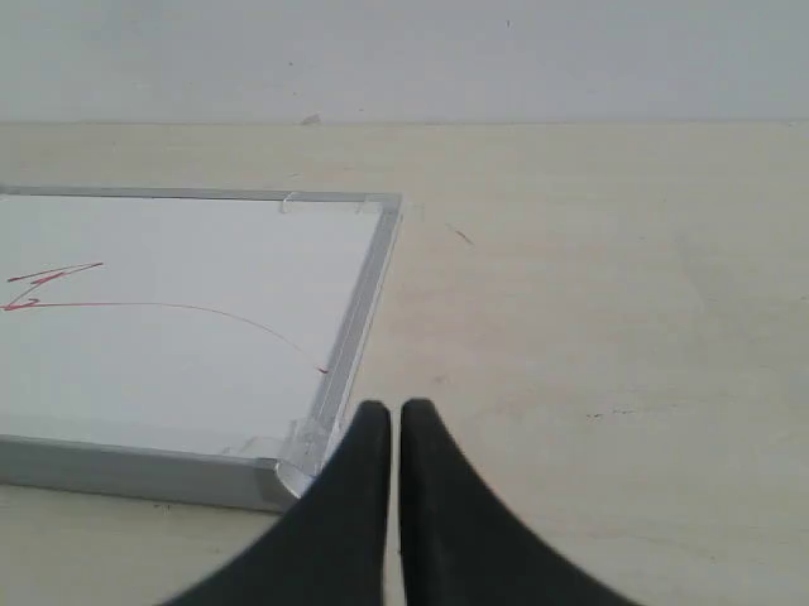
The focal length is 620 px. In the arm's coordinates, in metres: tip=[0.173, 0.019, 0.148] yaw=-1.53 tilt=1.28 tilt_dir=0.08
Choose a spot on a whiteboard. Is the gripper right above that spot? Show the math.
Whiteboard: pixel (183, 327)
Going straight down, the gripper lands: below the picture
Offset right in the picture ≈ -0.152 m
Offset up in the picture ≈ 0.222 m
Picture right, in the arm's axes = (cos(yaw), sin(yaw)) = (cos(-1.53), sin(-1.53)) = (0.041, -0.999)
Picture up, in the arm's axes = (-sin(yaw), cos(yaw)) = (0.999, 0.041)
Move = offset right · picture right + offset up · picture up = -0.152 · (0.041, -0.999) + 0.222 · (0.999, 0.041) = (0.216, 0.161) m
New position = tip + move = (0.173, 0.019) + (0.216, 0.161) = (0.389, 0.180) m
Distance to move = √(0.216² + 0.161²) = 0.269 m
Lined up (within 0.02 m)? 0.269 ≥ 0.02, so no
